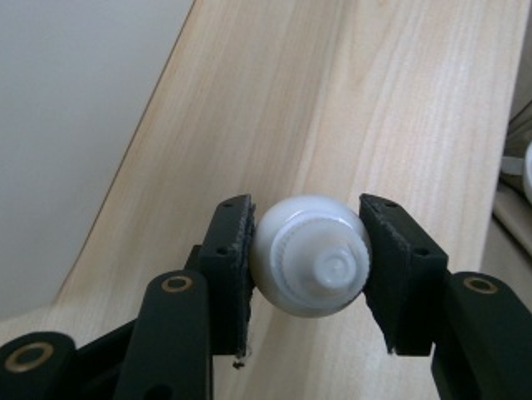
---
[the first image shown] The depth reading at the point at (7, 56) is 3 in.
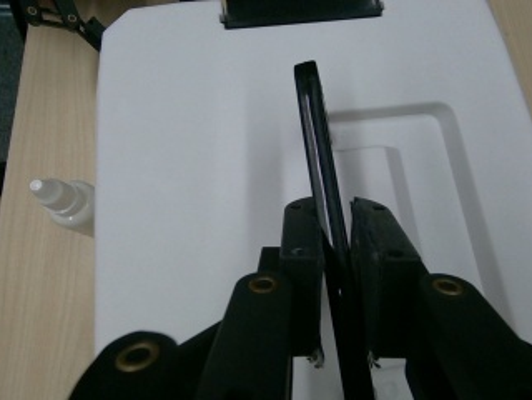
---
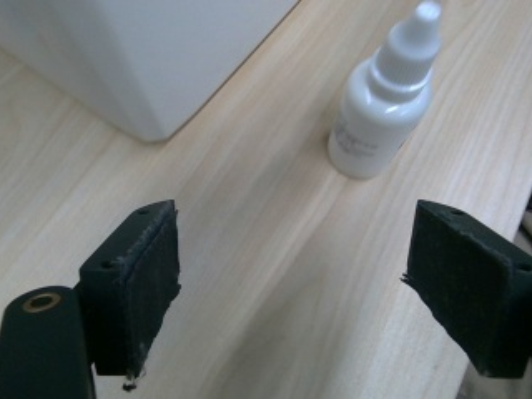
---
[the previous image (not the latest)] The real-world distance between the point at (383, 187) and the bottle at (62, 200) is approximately 7 in.
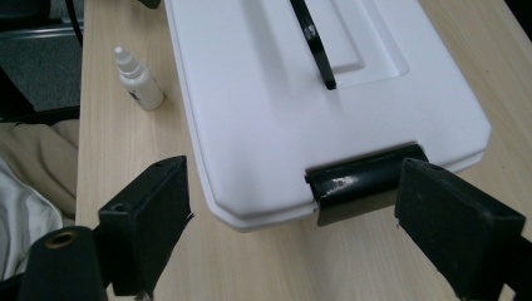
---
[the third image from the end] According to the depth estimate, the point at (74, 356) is 10 in from the camera.
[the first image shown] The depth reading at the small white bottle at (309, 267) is 3 in.
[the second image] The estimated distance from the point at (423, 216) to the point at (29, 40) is 14 in.
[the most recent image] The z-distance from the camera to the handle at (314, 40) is 6 in.
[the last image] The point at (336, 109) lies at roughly 6 in from the camera.
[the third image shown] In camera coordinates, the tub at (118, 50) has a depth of 5 in.
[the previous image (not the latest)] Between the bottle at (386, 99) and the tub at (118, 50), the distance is 4 in.
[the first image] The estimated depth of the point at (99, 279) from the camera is 6 in.
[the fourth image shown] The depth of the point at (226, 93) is 6 in.
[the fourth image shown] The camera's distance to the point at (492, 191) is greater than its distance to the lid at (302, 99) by 6 in.
